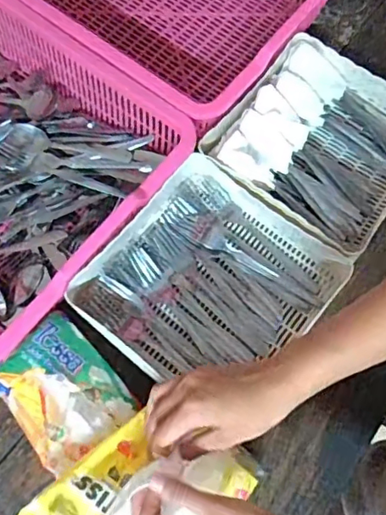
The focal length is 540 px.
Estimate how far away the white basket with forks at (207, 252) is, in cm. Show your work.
Edge pixels: (280, 214), (137, 367)
True size: about 22.2 cm
Size in the image = sqrt((280 - 137)^2 + (367 - 214)^2) = 209 px
Distance = focal length * true size / size in the image = 540 * 22.2 / 209 = 57.4 cm
